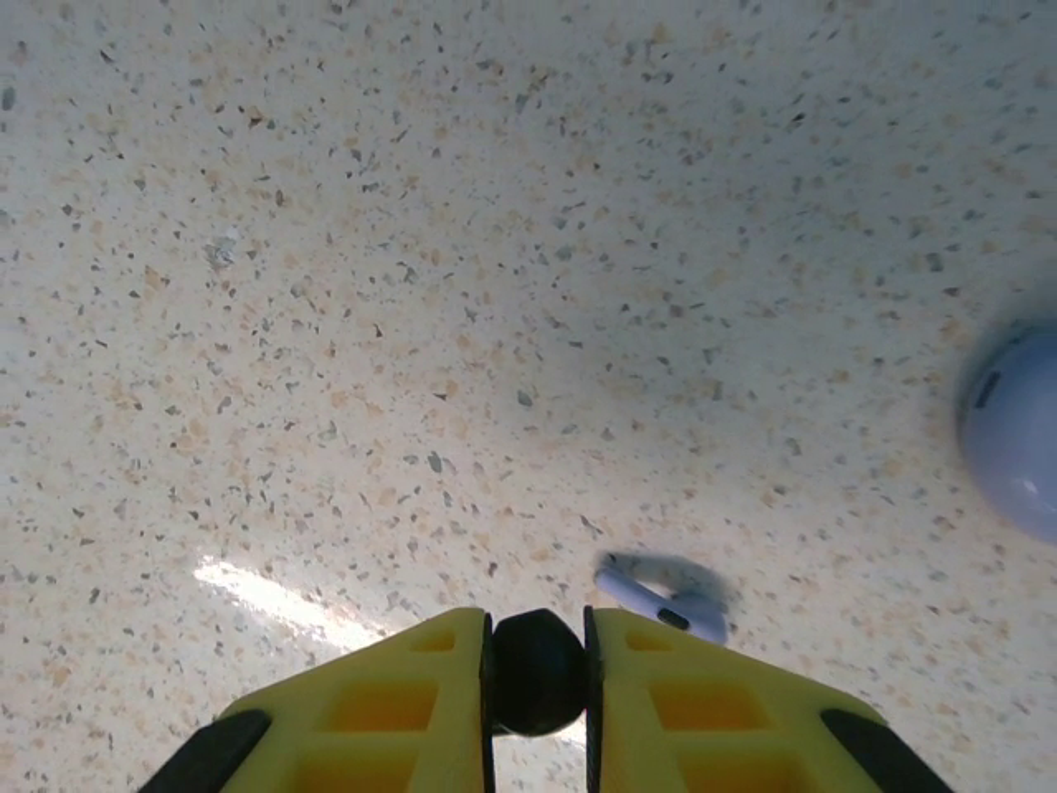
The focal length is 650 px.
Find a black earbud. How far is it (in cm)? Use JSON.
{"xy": [537, 669], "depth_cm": 8.6}
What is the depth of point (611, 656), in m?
0.074
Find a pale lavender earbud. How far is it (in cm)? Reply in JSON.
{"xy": [659, 603], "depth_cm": 14.5}
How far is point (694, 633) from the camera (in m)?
0.142
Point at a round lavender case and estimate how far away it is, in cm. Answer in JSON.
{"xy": [1016, 422], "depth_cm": 13.2}
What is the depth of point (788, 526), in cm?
15.2
